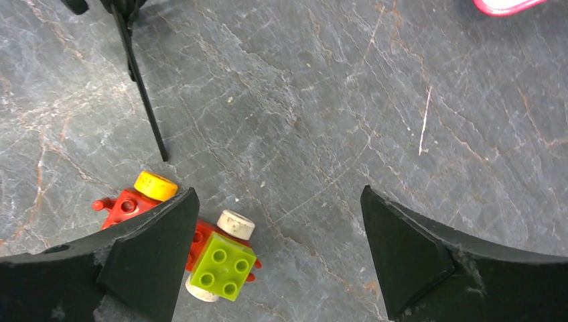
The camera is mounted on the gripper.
Determine whether point (269, 34) is positioned at a distance of less than 17 inches from the camera. True or false?
True
Determine whether point (527, 23) is positioned at a distance of less than 24 inches from the camera. True or false?
True
Determine whether point (207, 296) is positioned at a distance of less than 11 inches from the camera. True or false?
True
Determine whether point (389, 64) is positioned at a distance of less than 6 inches from the camera. True or false?
False
Determine whether point (256, 106) is positioned at a distance of less than 6 inches from the camera. True or false?
False
Determine whether point (518, 216) is positioned at a distance of less than 20 inches from the camera. True or false?
True
Estimate how far point (207, 296) lies from point (78, 18) in the physical scene.
8 inches
Checking: how far is point (78, 18) from my camera right now?
8 inches
